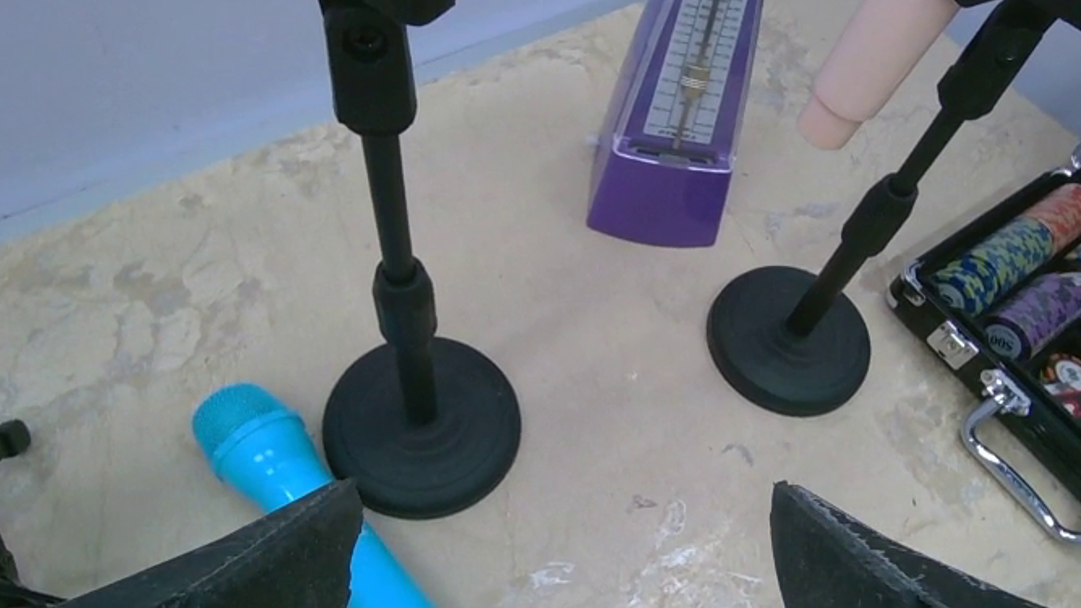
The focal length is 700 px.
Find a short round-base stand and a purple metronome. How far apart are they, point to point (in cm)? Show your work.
Short round-base stand: pixel (794, 372), depth ~ 44.1 cm
Purple metronome: pixel (670, 133), depth ~ 43.3 cm
Gap in the image plane ~ 16.8 cm
Depth gap = 44.1 - 43.3 = 0.8 cm
Straight-line distance = sqrt(gap in the image plane**2 + depth gap**2) = sqrt(16.8**2 + 0.8**2) = 16.8 cm
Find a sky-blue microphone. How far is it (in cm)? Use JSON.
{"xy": [250, 430], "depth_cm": 33.7}
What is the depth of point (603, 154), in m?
0.464
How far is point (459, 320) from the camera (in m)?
0.438
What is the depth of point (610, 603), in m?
0.371
